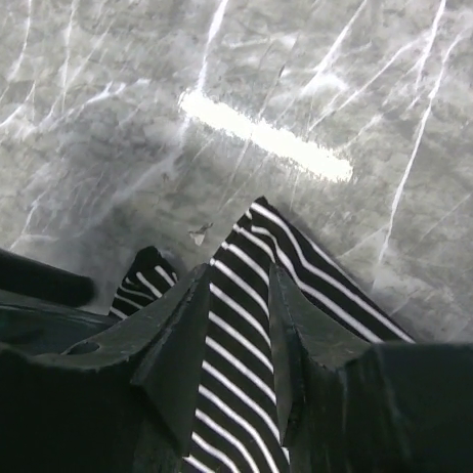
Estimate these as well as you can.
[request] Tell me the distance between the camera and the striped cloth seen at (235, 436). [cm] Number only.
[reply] 20.2
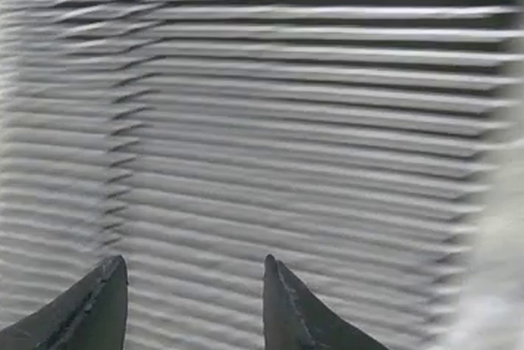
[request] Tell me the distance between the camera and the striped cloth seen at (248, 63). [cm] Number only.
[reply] 28.9
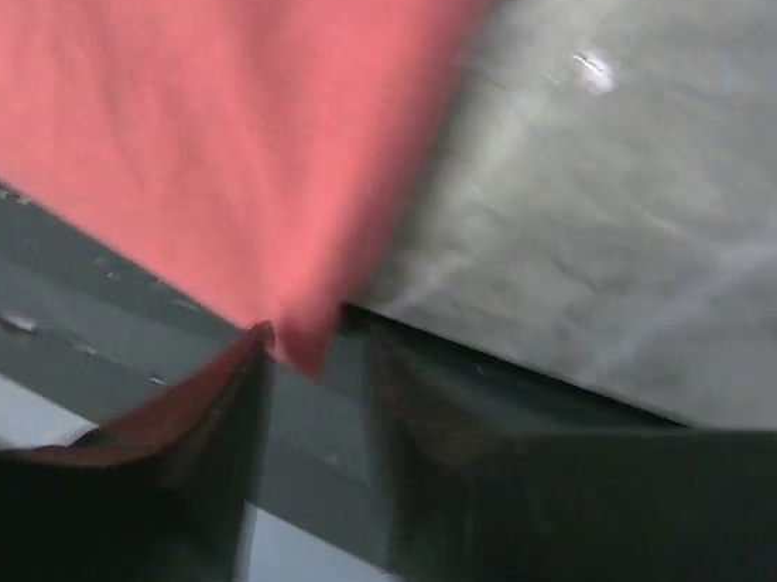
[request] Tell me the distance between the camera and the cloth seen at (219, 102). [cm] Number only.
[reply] 13.3
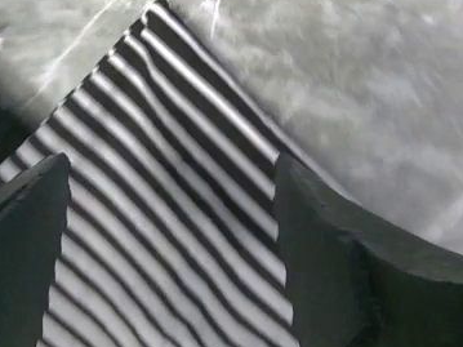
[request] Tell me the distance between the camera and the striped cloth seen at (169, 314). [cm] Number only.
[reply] 21.1
